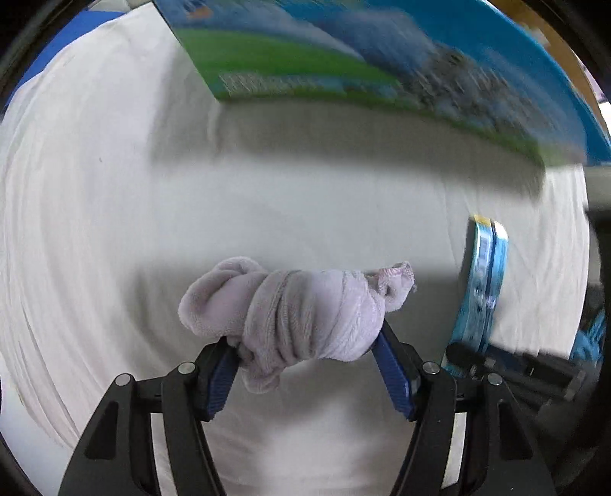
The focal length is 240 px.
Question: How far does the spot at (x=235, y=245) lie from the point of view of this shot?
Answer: About 0.121 meters

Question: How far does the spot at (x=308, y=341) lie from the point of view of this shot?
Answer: About 0.087 meters

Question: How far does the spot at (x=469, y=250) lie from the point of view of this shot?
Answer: About 0.131 meters

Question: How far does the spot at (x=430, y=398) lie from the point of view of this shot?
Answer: About 0.056 meters

